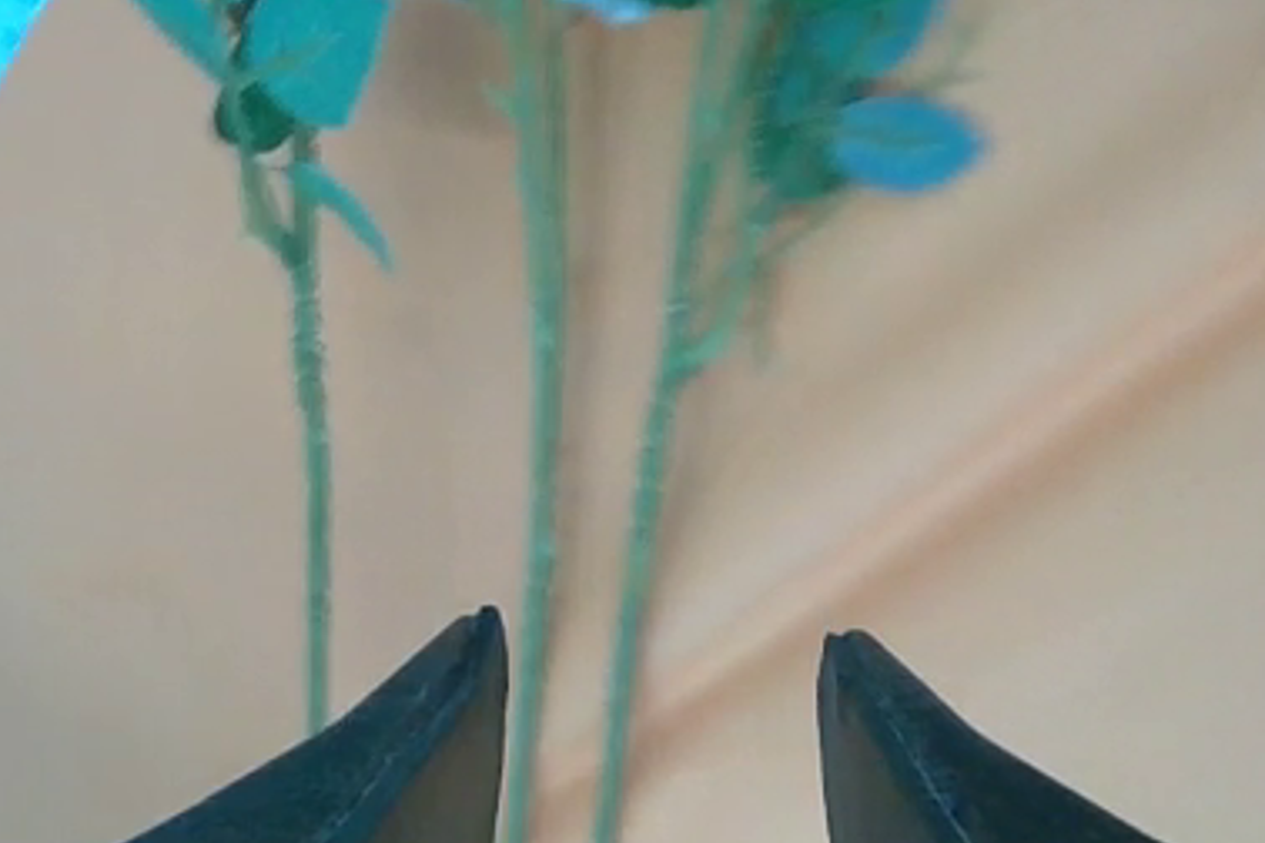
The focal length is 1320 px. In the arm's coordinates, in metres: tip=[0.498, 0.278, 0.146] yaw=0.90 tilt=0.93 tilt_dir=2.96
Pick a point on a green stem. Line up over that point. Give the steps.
Green stem: at (530, 41)
Going straight down, the gripper lands at: (1012, 544)
Gap right in the picture: about -0.106 m
Gap up in the picture: about 0.105 m
Picture right, in the arm's axes = (cos(yaw), sin(yaw)) = (cos(0.90), sin(0.90)) = (0.622, 0.783)
Picture up, in the arm's axes = (-sin(yaw), cos(yaw)) = (-0.783, 0.622)
Move = gap right * picture right + gap up * picture up = -0.106 * (0.622, 0.783) + 0.105 * (-0.783, 0.622) = (-0.148, -0.018) m
Target = tip + move = (0.498, 0.278) + (-0.148, -0.018) = (0.350, 0.260) m
Distance to move = sqrt((-0.148)^2 + (-0.018)^2) = 0.149 m
Lined up to begin with (within 0.02 m)? 0.149 >= 0.02, so no
